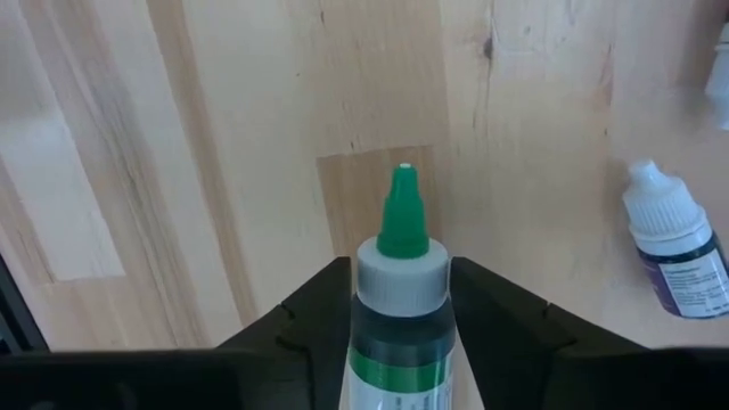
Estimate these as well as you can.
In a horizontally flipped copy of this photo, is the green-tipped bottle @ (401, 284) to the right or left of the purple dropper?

right

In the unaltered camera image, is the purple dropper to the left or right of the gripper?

right

